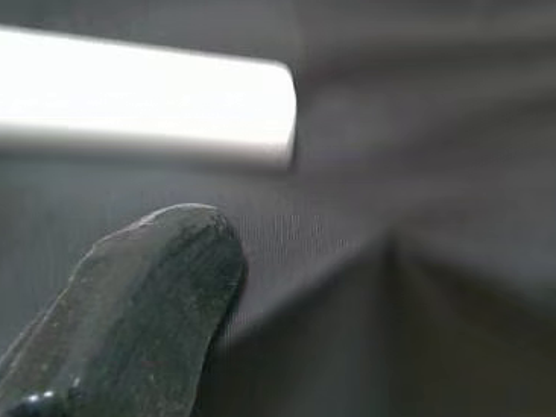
**Question:** Would you say pixel 193,381 lies more than 20 centimetres from where the camera is? Answer yes or no.
**Answer:** no

**Question:** I'd like the distance from the camera to pixel 116,308. [centimeters]
**Answer:** approx. 6.9 centimetres

**Question:** Which has the lower depth value, pixel 132,351 or pixel 210,285?
**Answer:** pixel 132,351

